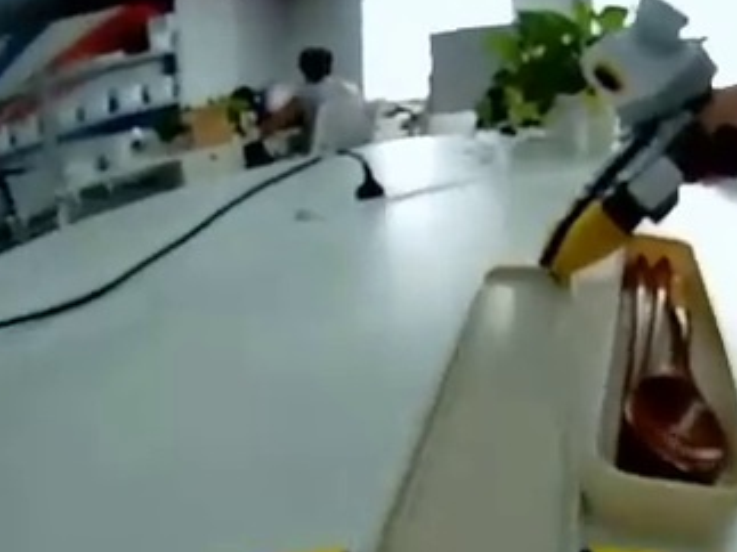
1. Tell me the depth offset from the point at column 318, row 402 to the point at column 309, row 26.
177.7 inches
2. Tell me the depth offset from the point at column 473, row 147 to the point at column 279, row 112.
70.0 inches
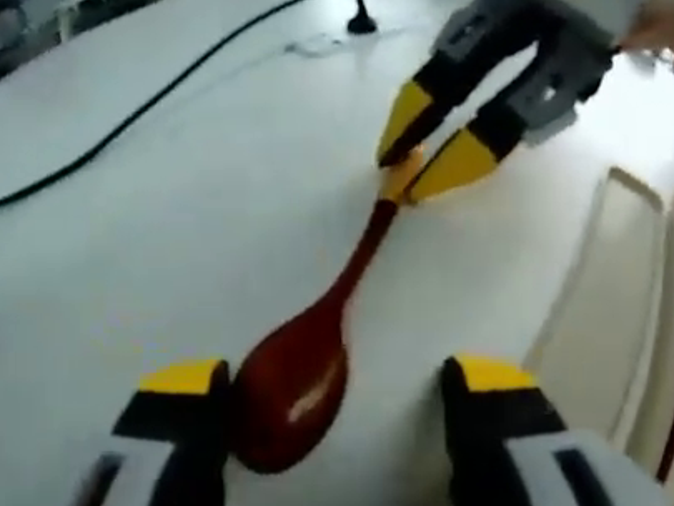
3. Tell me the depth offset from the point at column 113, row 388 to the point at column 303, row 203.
2.4 inches
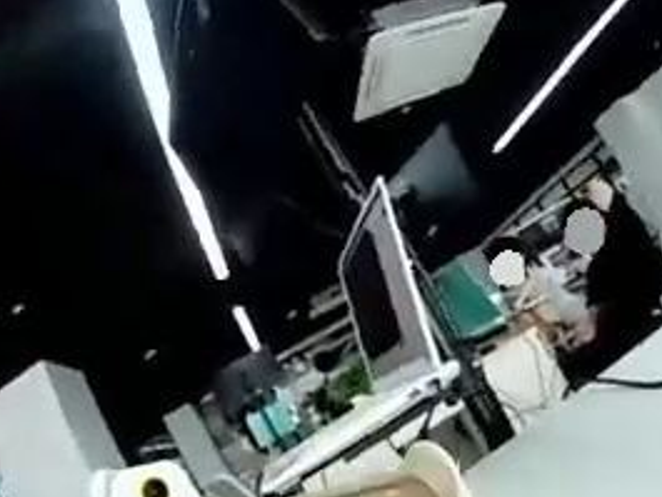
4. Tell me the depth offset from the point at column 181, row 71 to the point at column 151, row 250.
53.1 inches
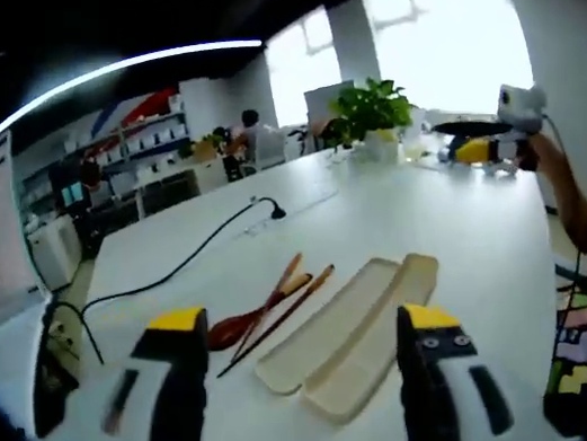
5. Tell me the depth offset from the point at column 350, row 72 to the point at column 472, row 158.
-91.1 inches
